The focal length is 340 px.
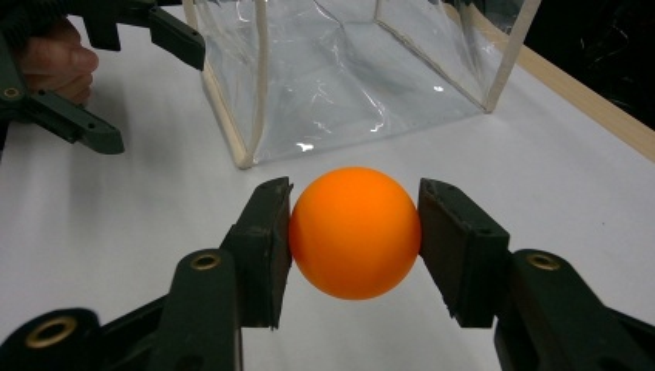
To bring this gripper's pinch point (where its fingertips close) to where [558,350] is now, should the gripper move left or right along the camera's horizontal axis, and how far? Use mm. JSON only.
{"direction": "right", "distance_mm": 25}

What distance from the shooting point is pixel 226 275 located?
6.3 cm

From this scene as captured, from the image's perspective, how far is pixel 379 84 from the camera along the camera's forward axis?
1.108ft

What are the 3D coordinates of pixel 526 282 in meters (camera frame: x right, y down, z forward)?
(0.037, 0.018, 0.062)

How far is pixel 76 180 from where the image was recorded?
0.225 m

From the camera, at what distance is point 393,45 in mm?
393

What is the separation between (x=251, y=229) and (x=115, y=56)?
1.101 ft

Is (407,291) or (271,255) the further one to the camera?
(407,291)

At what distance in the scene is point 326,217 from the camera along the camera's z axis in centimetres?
8.1

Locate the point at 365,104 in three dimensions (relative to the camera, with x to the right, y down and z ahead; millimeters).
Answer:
(37, -76, 313)

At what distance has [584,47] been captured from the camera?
4.730 feet

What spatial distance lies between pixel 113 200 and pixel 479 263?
0.225m

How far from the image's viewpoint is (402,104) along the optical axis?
320mm

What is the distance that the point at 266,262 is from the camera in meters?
0.072

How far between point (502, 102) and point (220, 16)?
32.4 centimetres

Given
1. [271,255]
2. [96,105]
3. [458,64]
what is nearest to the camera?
[271,255]

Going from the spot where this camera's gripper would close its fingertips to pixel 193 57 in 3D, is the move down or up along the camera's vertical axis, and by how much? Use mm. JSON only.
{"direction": "up", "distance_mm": 93}

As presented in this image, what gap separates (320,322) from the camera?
0.182 meters

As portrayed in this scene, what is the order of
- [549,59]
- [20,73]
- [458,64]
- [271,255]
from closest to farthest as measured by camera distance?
[271,255] < [20,73] < [458,64] < [549,59]

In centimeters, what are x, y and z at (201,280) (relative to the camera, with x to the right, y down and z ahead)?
(-2.3, 1.8, 6.2)

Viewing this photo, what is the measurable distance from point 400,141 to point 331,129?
6.0cm

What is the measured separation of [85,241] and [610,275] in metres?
0.332

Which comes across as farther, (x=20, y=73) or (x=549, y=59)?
(x=549, y=59)

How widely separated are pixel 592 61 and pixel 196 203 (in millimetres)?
1913

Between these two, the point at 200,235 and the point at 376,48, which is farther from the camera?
the point at 376,48

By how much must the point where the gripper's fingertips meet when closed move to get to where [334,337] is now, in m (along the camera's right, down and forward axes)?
(-0.005, 0.072, 0.065)

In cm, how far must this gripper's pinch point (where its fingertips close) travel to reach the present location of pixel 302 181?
13.5
